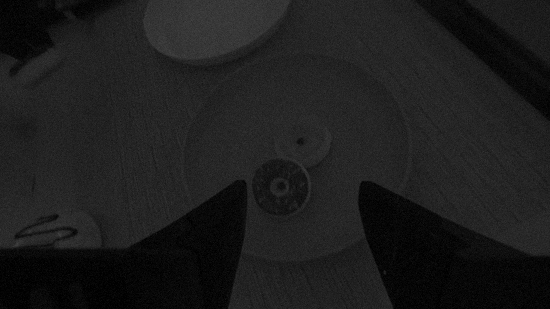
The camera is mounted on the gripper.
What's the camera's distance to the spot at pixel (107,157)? about 30.8 centimeters
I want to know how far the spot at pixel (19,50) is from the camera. about 24.7 centimeters
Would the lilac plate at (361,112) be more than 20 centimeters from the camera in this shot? yes
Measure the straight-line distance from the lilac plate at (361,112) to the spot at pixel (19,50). about 31.3 centimeters
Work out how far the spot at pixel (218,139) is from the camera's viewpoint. about 27.8 centimeters
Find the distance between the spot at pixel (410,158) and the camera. about 21.5 centimeters
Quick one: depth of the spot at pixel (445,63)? about 27.5 centimeters
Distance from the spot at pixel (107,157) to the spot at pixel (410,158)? about 30.4 centimeters
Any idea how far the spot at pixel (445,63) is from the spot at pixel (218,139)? about 23.8 centimeters
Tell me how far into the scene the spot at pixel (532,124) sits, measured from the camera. about 23.3 centimeters
